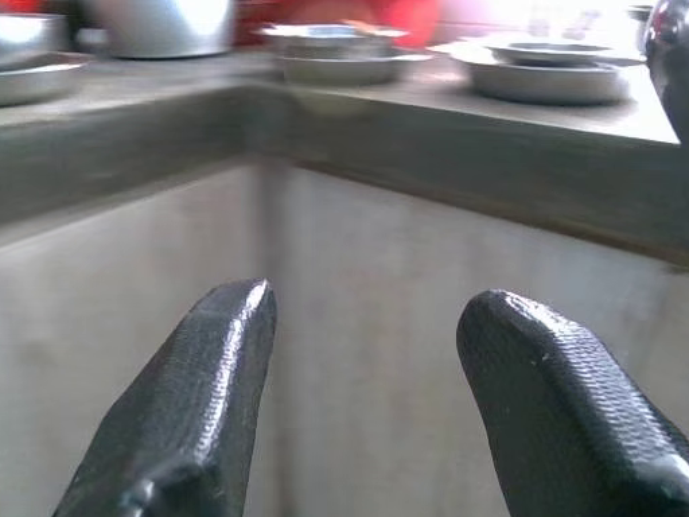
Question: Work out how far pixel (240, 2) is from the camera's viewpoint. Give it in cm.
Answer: 90.6

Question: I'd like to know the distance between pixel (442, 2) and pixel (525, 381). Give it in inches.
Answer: 41.0

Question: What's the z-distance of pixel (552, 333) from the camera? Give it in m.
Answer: 0.077

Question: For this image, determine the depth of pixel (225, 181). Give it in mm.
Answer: 603

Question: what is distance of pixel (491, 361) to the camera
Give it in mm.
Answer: 89

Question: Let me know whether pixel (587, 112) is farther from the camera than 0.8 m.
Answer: no

